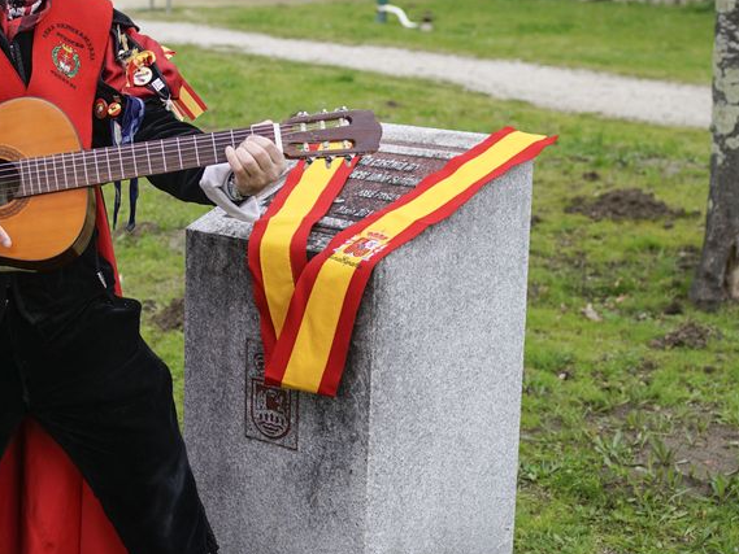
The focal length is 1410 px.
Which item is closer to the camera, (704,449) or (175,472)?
(175,472)

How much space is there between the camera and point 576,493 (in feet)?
17.1

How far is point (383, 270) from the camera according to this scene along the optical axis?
3383 millimetres

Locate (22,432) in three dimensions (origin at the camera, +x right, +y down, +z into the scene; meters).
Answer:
(-0.90, 0.41, 3.59)

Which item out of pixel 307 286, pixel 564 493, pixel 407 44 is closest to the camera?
pixel 307 286

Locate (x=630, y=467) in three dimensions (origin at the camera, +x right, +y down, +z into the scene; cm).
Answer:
(96, 70, 539)

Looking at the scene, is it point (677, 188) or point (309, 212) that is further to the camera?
point (677, 188)

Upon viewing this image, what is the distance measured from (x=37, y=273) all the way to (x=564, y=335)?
3826 mm

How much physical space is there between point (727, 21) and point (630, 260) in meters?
1.43

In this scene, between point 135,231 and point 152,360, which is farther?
point 135,231

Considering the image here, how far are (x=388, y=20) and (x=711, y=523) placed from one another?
13.4m

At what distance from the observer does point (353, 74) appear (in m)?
12.2

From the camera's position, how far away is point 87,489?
3644 mm

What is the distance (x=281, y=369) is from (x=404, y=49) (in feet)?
37.3

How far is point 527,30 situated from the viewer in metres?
16.9

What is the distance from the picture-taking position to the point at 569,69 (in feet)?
44.5

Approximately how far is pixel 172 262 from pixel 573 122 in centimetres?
418

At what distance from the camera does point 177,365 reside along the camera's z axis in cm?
621

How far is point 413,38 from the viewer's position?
1555cm

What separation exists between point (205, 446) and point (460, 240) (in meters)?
0.89

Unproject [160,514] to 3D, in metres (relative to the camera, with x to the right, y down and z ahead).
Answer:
(-0.52, 0.60, 3.52)

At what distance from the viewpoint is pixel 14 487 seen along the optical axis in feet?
11.9

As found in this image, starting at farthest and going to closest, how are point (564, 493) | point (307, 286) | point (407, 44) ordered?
point (407, 44) → point (564, 493) → point (307, 286)
